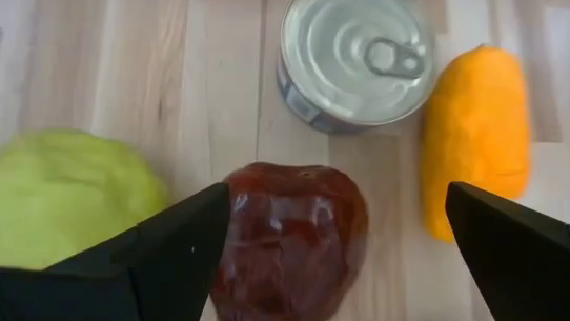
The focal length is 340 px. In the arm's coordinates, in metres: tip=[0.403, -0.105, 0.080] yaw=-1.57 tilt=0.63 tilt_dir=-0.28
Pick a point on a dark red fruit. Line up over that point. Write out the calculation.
Dark red fruit: at (289, 235)
Where the gripper would land: (301, 210)
Offset right in the picture: about -0.017 m
Offset up in the picture: about -0.012 m
Picture right, in the arm's axes = (cos(yaw), sin(yaw)) = (cos(-1.57), sin(-1.57)) = (0.001, -1.000)
Picture up, in the arm's axes = (-sin(yaw), cos(yaw)) = (1.000, 0.001)
Move = offset right * picture right + offset up * picture up = -0.017 * (0.001, -1.000) + (-0.012) * (1.000, 0.001) = (-0.012, 0.017) m
Goal = tip + move = (0.403, -0.105) + (-0.012, 0.017) = (0.391, -0.088) m
Length of the move = sqrt((-0.012)^2 + 0.017^2) = 0.021 m
Lined up before moving (within 0.02 m)? 0.021 >= 0.02, so no
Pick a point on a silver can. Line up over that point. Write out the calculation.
Silver can: at (359, 51)
Where the gripper would land: (301, 210)
Offset right in the picture: about 0.021 m
Offset up in the picture: about 0.077 m
Picture right, in the arm's axes = (cos(yaw), sin(yaw)) = (cos(-1.57), sin(-1.57)) = (0.001, -1.000)
Picture up, in the arm's axes = (-sin(yaw), cos(yaw)) = (1.000, 0.001)
Move = offset right * picture right + offset up * picture up = 0.021 * (0.001, -1.000) + 0.077 * (1.000, 0.001) = (0.077, -0.021) m
Goal = tip + move = (0.403, -0.105) + (0.077, -0.021) = (0.480, -0.126) m
Length of the move = sqrt(0.077^2 + (-0.021)^2) = 0.080 m
Lined up before moving (within 0.02 m)? 0.080 >= 0.02, so no
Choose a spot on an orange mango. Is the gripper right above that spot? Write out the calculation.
Orange mango: at (477, 135)
Where the gripper would land: (301, 210)
Offset right in the picture: about 0.087 m
Offset up in the picture: about 0.037 m
Picture right, in the arm's axes = (cos(yaw), sin(yaw)) = (cos(-1.57), sin(-1.57)) = (0.001, -1.000)
Picture up, in the arm's axes = (-sin(yaw), cos(yaw)) = (1.000, 0.001)
Move = offset right * picture right + offset up * picture up = 0.087 * (0.001, -1.000) + 0.037 * (1.000, 0.001) = (0.037, -0.087) m
Goal = tip + move = (0.403, -0.105) + (0.037, -0.087) = (0.440, -0.192) m
Length of the move = sqrt(0.037^2 + (-0.087)^2) = 0.095 m
Lined up (within 0.02 m)? 0.095 >= 0.02, so no
